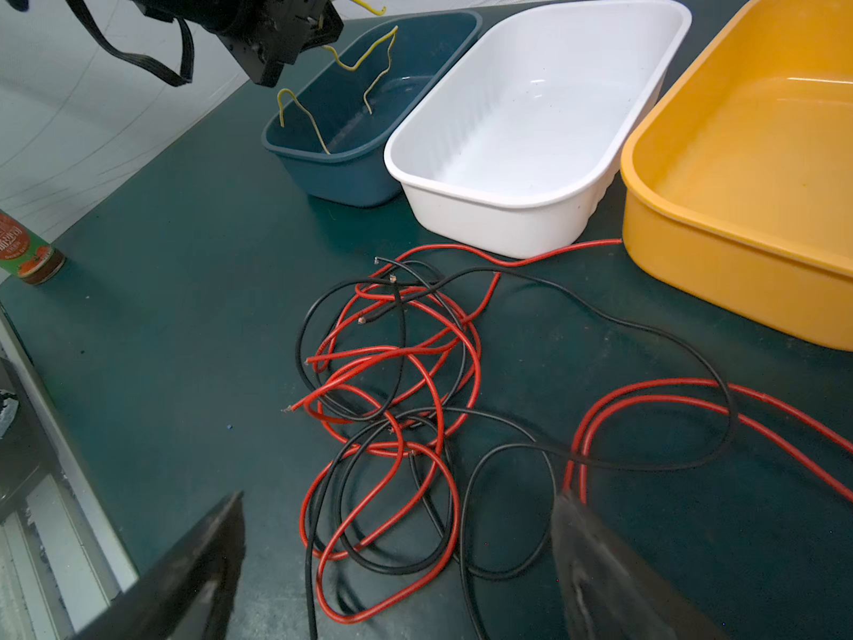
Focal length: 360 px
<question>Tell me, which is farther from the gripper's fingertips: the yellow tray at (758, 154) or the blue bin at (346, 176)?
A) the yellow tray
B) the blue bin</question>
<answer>A</answer>
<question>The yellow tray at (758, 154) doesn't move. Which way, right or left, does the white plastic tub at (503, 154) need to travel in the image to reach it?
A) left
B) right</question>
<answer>B</answer>
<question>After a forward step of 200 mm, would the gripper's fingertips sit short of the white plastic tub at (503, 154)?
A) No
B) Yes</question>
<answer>B</answer>
